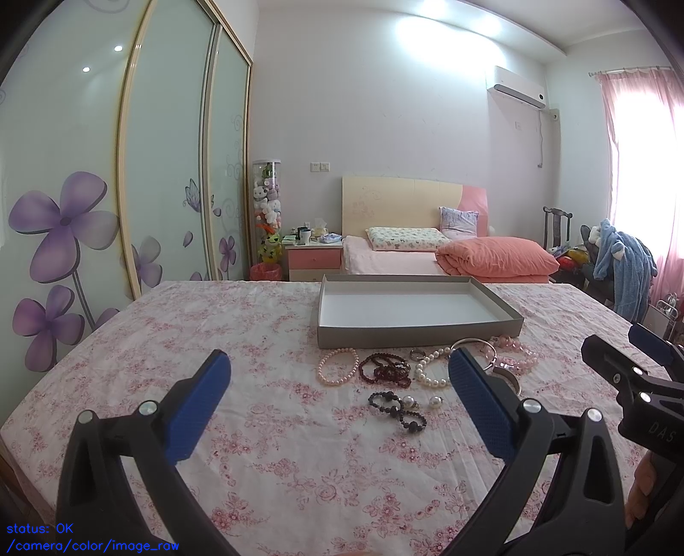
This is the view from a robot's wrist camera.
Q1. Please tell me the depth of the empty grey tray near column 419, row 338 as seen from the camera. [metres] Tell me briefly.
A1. 0.34 metres from the camera.

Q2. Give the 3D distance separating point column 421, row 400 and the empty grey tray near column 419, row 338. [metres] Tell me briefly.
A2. Just about 0.11 metres.

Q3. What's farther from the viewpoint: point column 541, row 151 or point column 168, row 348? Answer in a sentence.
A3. Point column 541, row 151 sits farther back.

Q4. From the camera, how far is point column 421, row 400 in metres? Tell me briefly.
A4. Roughly 0.25 metres.

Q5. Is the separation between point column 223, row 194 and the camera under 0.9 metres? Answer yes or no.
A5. No

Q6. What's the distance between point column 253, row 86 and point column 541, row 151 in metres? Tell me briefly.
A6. Estimated: 3.29 metres.

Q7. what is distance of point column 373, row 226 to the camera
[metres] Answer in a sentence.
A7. I'd say 2.35 metres.

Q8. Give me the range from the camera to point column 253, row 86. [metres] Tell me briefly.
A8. Looks like 1.92 metres.

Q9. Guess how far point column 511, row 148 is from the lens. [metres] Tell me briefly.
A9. Approximately 2.20 metres.

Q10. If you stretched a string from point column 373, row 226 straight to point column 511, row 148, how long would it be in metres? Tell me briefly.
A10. Estimated: 1.88 metres.

